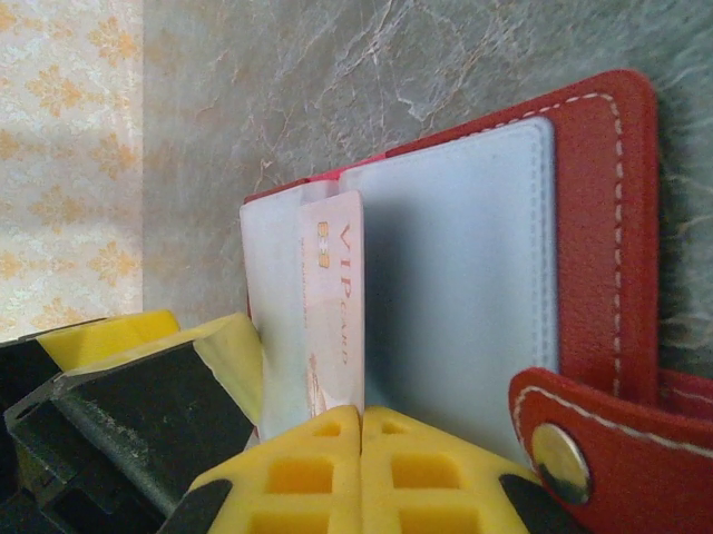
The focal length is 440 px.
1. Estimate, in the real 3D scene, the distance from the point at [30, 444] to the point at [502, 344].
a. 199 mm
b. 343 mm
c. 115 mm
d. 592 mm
c
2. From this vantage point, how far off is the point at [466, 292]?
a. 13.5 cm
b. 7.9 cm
b
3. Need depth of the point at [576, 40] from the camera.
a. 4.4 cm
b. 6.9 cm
b
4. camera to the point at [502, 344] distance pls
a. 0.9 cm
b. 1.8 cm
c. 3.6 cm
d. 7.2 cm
d
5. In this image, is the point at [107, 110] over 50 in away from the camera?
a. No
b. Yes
a
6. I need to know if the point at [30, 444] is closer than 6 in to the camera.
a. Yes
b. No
a
